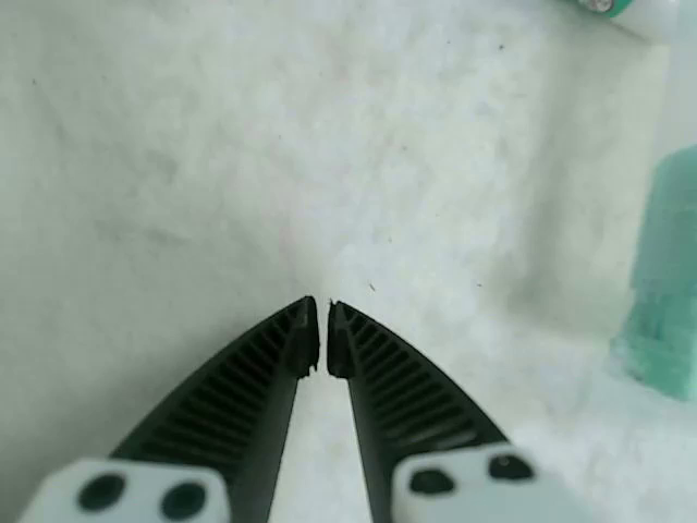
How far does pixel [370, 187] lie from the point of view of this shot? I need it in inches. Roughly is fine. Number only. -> 7
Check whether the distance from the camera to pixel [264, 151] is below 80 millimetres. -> No
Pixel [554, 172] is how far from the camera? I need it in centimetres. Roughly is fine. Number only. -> 19
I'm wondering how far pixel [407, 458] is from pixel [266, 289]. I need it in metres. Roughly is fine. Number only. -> 0.09
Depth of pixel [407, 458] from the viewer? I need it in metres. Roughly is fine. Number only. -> 0.09
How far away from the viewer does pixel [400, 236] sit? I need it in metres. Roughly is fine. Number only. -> 0.18
